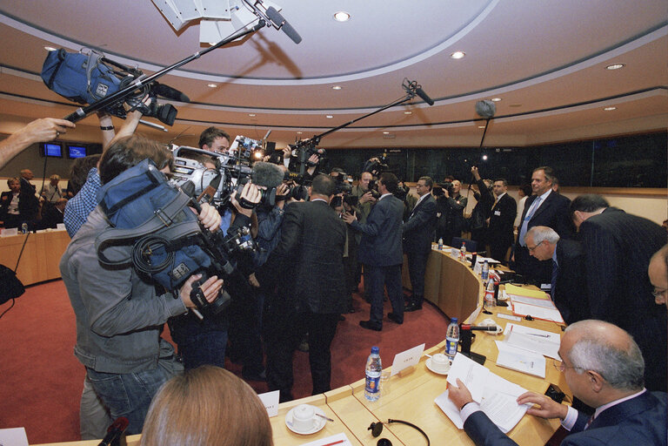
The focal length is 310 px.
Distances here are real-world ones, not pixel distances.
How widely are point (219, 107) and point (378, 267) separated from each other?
15.2 feet

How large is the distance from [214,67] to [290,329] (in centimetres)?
374

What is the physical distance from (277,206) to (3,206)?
6.10m

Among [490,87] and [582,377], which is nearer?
[582,377]

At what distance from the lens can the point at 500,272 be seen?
130 inches

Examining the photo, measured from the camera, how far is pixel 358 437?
1.21m

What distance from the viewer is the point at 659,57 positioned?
3062 mm

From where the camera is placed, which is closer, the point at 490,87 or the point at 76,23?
the point at 76,23

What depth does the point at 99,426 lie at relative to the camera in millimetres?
1598

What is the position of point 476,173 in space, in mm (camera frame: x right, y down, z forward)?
(2322, -802, 5090)

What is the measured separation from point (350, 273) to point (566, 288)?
2.52 meters

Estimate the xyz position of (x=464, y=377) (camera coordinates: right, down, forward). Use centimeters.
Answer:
(63, 75, 152)

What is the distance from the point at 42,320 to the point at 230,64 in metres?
3.85

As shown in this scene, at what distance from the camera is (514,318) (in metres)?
2.34

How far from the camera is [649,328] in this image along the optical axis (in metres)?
1.66

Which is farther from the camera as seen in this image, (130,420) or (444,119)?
(444,119)

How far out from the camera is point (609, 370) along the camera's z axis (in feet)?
3.78

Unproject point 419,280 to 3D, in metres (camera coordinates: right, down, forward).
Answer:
(1.18, 0.80, 4.30)

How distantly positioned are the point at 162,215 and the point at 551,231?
2.88 metres

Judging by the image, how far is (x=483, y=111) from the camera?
3908 millimetres

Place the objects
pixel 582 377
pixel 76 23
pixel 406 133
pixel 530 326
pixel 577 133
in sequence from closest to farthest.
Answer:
pixel 582 377 → pixel 530 326 → pixel 76 23 → pixel 577 133 → pixel 406 133

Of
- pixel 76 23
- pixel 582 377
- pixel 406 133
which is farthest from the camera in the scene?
pixel 406 133

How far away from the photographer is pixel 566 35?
2.82 m
